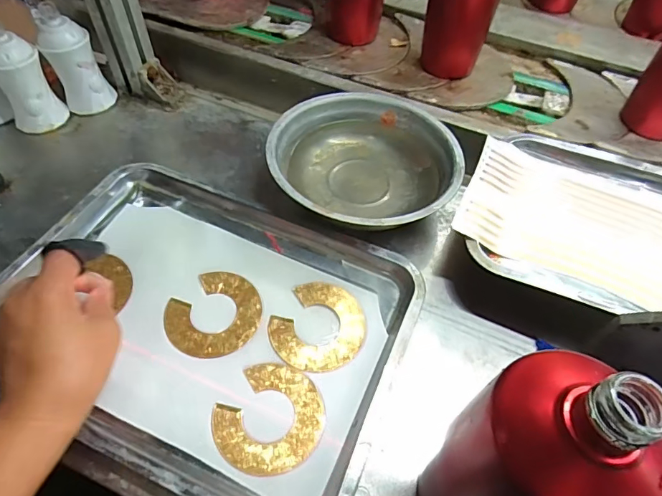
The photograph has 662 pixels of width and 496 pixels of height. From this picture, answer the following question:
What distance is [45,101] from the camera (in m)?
0.53

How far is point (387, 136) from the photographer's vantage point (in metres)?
0.55

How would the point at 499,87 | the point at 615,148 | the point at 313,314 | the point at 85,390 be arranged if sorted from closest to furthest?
the point at 85,390
the point at 313,314
the point at 615,148
the point at 499,87

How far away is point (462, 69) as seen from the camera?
0.61 meters

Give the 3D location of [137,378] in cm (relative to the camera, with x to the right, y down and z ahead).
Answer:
(-15.4, 10.4, 36.1)

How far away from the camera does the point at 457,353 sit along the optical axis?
1.324 feet

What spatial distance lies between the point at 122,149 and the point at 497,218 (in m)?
0.43

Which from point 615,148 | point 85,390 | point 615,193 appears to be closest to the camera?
point 85,390

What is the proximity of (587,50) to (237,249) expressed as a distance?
0.60m

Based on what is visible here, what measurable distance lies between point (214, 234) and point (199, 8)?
17.59 inches

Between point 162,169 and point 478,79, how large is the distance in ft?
1.41

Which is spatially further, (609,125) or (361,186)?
(609,125)

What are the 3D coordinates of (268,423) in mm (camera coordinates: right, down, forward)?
(-48, 136, 351)

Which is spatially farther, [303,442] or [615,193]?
[615,193]

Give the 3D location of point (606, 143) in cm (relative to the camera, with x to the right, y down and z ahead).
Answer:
(32.6, -12.4, 53.7)

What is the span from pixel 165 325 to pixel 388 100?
0.35m

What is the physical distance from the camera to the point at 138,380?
359mm

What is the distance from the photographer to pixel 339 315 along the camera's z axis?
0.41m

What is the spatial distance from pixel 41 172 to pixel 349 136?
0.35 m

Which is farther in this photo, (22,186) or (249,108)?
(249,108)

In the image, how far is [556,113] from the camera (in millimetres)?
599

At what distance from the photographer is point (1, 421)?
269mm

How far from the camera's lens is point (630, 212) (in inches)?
18.35
